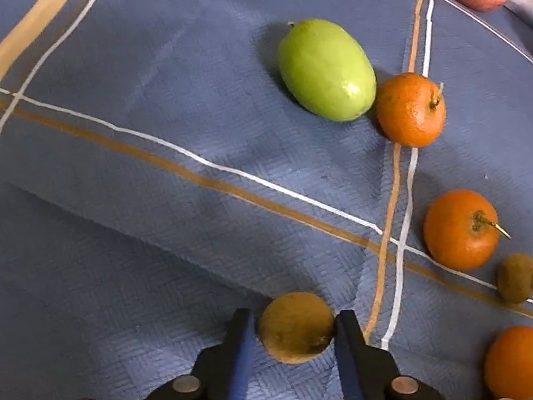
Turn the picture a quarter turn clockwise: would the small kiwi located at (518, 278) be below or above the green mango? Below
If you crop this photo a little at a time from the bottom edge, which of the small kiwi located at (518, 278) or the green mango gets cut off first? The small kiwi
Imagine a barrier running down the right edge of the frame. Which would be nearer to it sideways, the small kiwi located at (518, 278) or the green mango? The small kiwi
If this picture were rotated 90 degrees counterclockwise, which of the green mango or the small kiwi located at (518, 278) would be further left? The green mango
